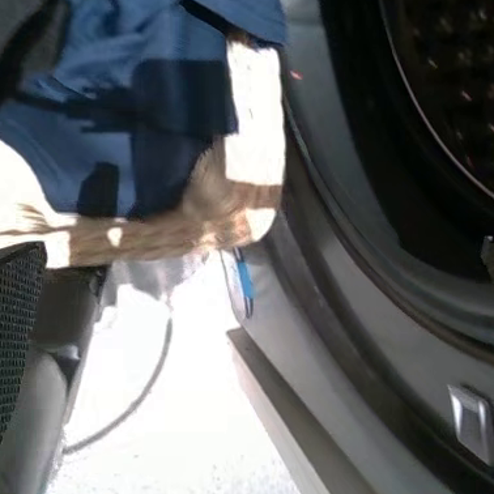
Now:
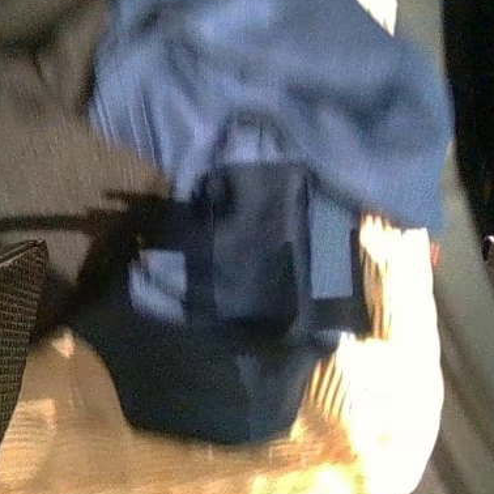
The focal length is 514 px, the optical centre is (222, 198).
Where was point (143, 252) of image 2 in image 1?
[51, 59]
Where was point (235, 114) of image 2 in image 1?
out of view
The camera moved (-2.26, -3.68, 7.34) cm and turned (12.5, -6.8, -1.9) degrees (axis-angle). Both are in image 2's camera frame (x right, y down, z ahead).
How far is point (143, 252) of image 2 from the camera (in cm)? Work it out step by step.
Match in image 1: (51, 59)
Lens distortion: small
With the camera's turn undone = (51, 59) rotated by (-12.5, 6.8, 1.9) degrees = (124, 173)
Disparity in y = 173 - 252 = -79 px
Pixels from centre = 173 - 198 = -25 px
Depth = (focal length * move down - pixels from centre * move ahead) / disparity = (514 * (-3.68) - (-25) * 7.34) / (-79) = (-1891.52 - (-183.5)) / (-79) = -1708.02 / (-79) = 21.6 cm
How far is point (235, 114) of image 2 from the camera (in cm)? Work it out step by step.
Match in image 1: out of view, so can't triangulate
Depth by eye: about 21.5 cm
